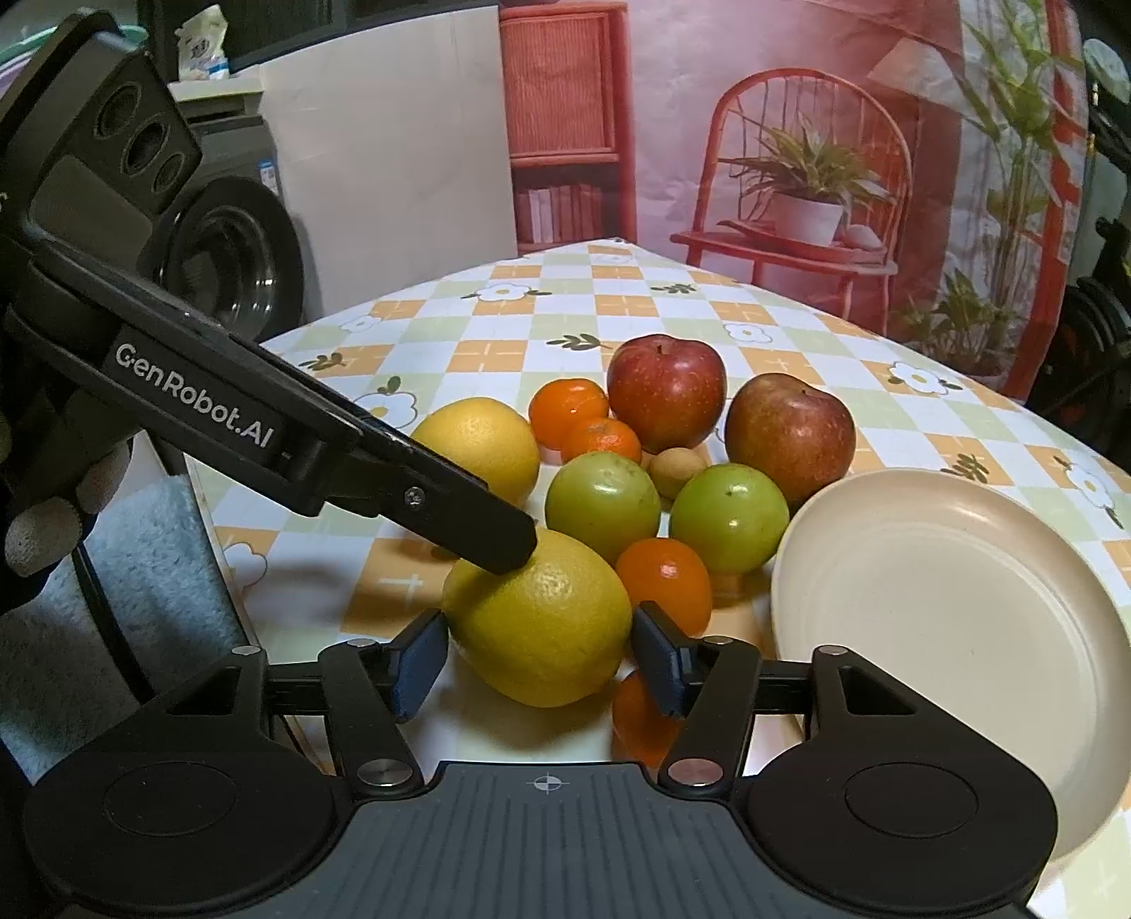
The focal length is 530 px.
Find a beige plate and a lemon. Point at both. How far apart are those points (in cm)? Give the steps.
Beige plate: pixel (928, 572), depth ≈ 19.2 cm
Lemon: pixel (543, 633), depth ≈ 13.0 cm
Offset in the image plane ≈ 17.7 cm
Depth offset = 19.2 − 13.0 = 6.2 cm
Distance = √(offset in the image plane² + depth offset²) = √(17.7² + 6.2²) = 18.8 cm
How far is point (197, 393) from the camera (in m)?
0.077
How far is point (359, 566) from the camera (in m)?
0.227
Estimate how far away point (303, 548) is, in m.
0.238
